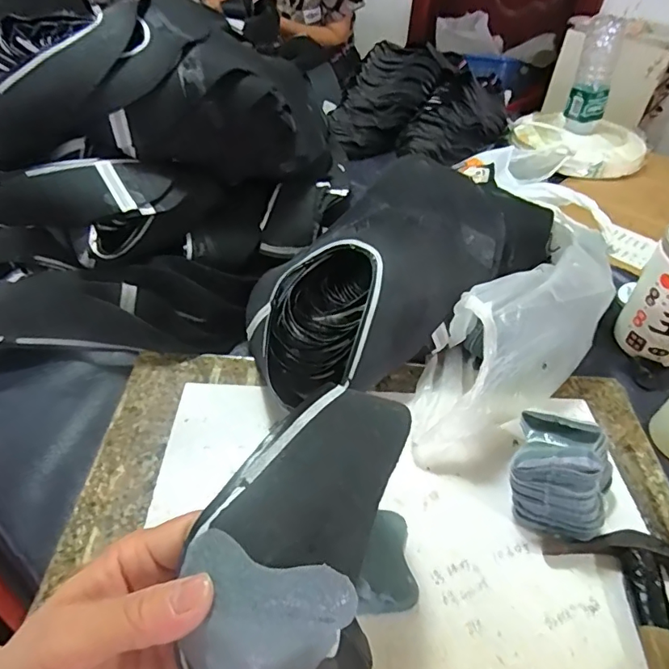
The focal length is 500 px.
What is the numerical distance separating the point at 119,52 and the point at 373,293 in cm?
35.5

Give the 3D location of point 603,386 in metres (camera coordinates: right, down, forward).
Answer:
(0.275, 0.053, 0.502)

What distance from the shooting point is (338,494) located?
220 millimetres

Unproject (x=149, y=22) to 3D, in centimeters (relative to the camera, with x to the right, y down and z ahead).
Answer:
(-19.9, -33.5, 53.9)

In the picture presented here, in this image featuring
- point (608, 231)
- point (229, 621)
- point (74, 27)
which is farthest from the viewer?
point (608, 231)

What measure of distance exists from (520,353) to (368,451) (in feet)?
0.765

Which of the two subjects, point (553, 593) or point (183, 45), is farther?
point (183, 45)

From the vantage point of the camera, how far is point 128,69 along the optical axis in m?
0.510

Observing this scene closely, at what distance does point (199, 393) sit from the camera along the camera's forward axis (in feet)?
1.524

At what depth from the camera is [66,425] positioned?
18.06 inches

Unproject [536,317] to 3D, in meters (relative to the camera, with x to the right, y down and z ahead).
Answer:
(0.173, -0.015, 0.421)

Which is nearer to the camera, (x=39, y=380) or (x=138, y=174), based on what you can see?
(x=39, y=380)

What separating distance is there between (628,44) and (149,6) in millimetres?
1681

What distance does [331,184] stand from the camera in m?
0.725

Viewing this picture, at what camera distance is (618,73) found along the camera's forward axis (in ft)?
5.492

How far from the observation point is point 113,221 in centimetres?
51.6

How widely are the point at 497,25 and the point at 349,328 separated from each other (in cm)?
250.2

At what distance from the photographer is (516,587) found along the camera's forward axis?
35.5 cm

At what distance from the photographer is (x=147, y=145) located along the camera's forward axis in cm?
54.4

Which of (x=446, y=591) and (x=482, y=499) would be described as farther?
(x=482, y=499)

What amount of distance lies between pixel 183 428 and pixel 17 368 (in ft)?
0.632

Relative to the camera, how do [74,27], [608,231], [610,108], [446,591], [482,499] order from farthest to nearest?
[610,108], [608,231], [74,27], [482,499], [446,591]

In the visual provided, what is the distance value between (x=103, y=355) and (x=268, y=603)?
0.394 m
